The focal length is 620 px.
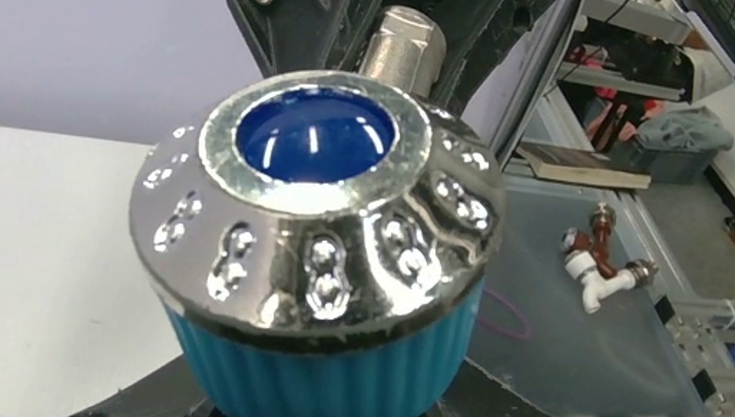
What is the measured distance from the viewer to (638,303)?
34.23 inches

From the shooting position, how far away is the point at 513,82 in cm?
86.5

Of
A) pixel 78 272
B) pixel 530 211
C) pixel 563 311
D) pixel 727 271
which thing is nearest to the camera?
pixel 78 272

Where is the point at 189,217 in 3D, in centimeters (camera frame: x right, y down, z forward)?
(-1.9, 0.1, 6.6)

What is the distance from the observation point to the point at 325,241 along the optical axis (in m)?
0.062

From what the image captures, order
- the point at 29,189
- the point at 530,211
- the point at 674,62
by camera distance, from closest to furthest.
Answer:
the point at 29,189, the point at 530,211, the point at 674,62

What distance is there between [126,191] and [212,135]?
76.7cm

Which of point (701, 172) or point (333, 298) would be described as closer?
point (333, 298)

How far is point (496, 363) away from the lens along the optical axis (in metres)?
0.727

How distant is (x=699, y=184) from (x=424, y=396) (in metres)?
3.151

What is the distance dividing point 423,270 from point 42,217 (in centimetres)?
76.2

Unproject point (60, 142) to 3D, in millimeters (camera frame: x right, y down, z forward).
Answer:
(-406, -87, 817)

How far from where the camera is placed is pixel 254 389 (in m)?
0.066

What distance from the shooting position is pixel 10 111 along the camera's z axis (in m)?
0.855

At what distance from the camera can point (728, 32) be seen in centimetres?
62.3

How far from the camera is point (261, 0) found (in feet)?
0.635

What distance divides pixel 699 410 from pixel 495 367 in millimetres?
270

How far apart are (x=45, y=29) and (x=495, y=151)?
0.625 meters

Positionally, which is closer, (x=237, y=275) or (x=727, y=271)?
(x=237, y=275)

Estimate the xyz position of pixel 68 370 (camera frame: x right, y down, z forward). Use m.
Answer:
(-0.291, 0.157, 0.591)

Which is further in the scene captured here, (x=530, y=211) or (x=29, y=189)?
(x=530, y=211)

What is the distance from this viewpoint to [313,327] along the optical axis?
2.32 inches

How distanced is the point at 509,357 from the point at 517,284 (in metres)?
0.127
